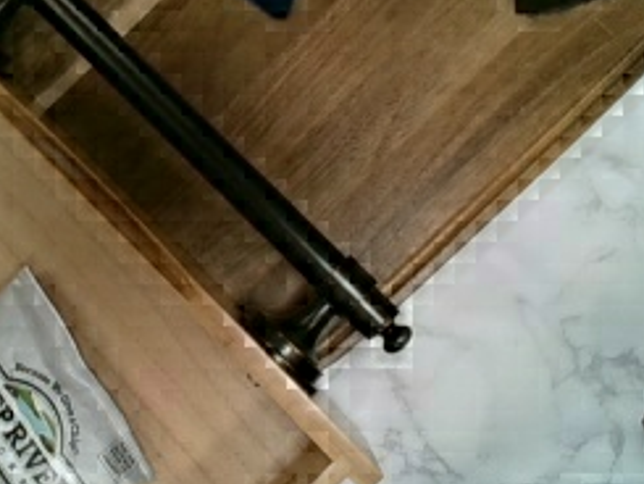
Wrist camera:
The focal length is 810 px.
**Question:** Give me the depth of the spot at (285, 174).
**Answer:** Approx. 46.6 cm

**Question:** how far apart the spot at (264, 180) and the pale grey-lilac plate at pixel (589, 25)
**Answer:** No pale grey-lilac plate visible

